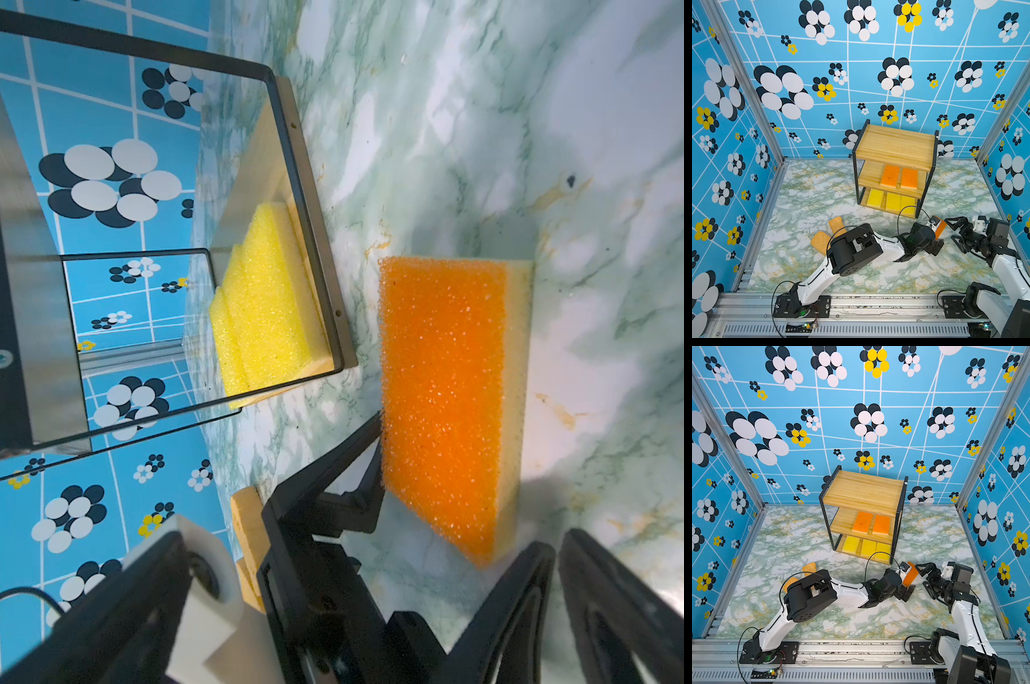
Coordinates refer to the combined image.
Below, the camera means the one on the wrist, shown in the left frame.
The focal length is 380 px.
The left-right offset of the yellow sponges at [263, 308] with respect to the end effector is 80 mm left.
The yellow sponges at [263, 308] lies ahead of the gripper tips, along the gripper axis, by 207 mm.
